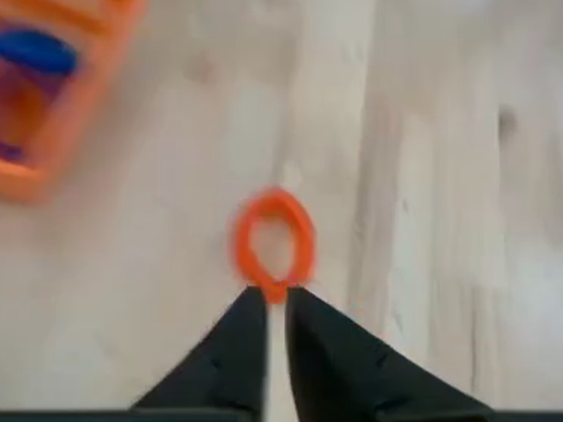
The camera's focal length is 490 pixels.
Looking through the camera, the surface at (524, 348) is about 0.280m away.
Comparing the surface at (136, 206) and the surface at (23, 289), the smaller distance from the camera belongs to the surface at (23, 289).
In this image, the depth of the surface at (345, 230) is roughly 0.275m.
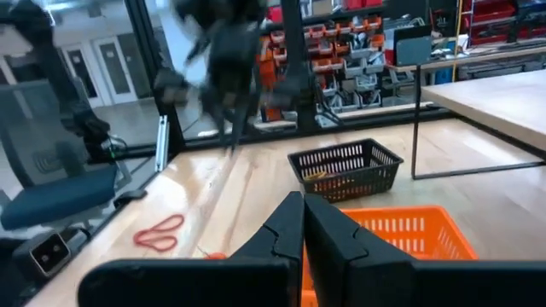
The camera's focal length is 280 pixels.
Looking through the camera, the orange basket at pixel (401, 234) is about 0.291m away.
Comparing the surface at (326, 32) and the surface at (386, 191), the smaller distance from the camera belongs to the surface at (386, 191).
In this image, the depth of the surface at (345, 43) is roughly 2.076m.
